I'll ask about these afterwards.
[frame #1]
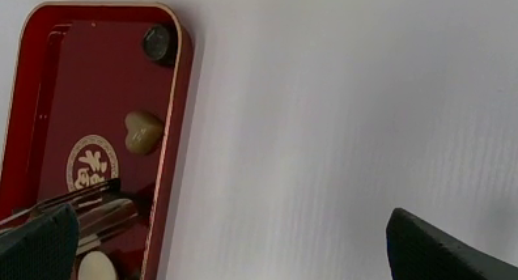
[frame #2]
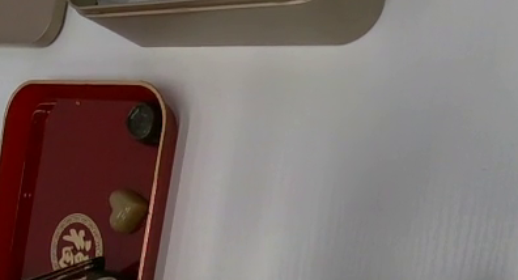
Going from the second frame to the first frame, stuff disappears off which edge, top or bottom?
Top

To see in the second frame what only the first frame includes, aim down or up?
Down

